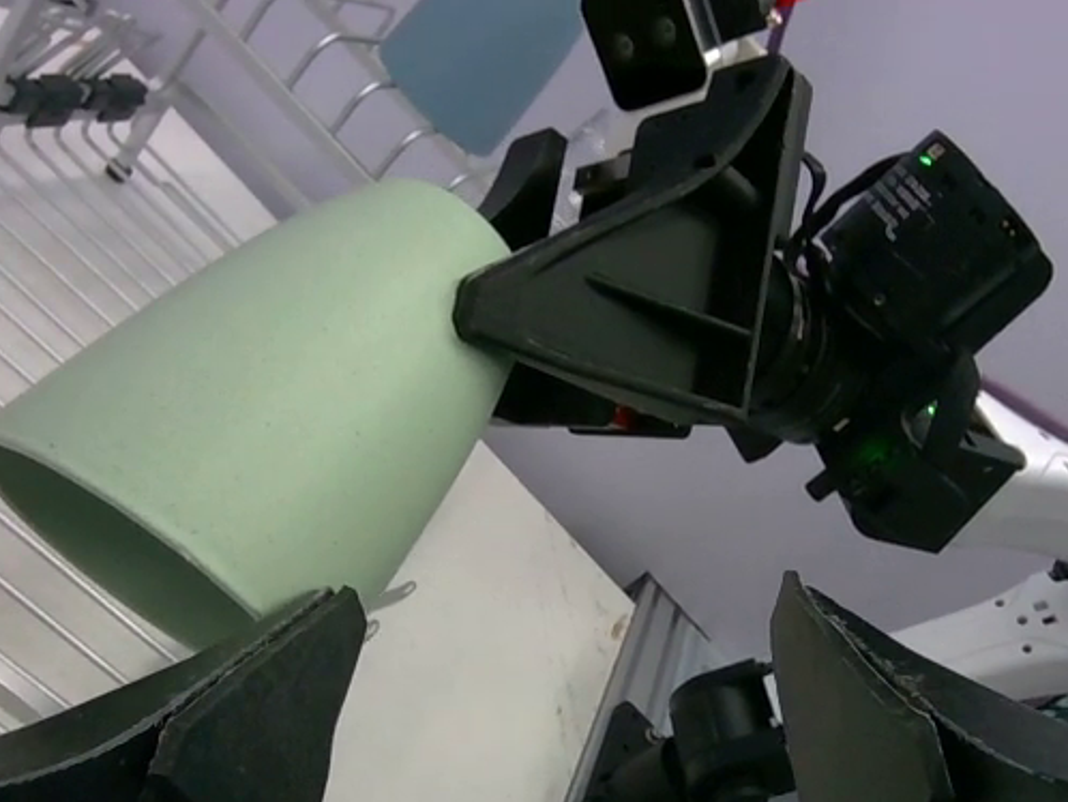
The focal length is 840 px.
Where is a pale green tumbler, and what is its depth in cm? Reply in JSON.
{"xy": [251, 449], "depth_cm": 13.9}
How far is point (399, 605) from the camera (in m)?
0.570
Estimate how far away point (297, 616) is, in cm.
13.4
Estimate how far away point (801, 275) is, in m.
0.294
